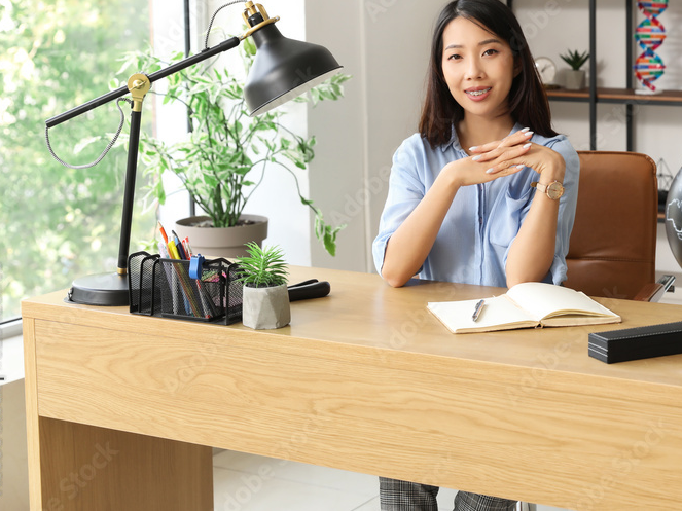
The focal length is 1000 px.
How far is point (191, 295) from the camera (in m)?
1.883
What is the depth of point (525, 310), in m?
1.820
